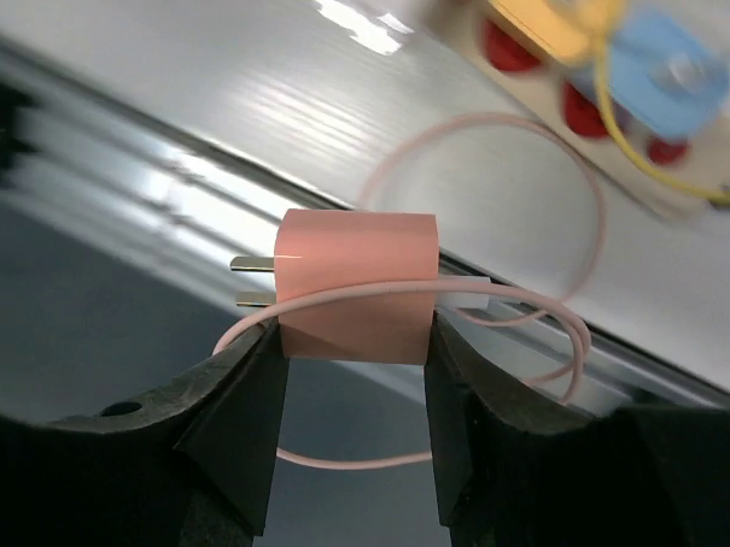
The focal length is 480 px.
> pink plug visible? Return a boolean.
true
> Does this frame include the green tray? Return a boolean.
false
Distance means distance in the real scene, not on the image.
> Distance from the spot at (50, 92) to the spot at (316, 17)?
0.174 m
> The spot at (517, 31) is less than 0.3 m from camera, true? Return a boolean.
true
